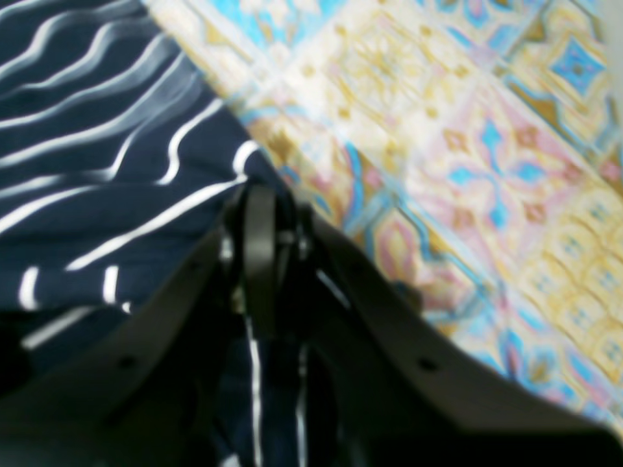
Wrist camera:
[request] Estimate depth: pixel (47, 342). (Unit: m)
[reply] about 0.145m
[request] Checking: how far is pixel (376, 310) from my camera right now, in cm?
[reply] about 7.0cm
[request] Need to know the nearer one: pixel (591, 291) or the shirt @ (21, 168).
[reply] the shirt @ (21, 168)
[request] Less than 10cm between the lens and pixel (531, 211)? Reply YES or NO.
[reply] NO
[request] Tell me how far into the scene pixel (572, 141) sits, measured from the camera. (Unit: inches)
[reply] about 9.0in
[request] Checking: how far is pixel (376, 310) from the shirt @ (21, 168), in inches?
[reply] about 6.9in
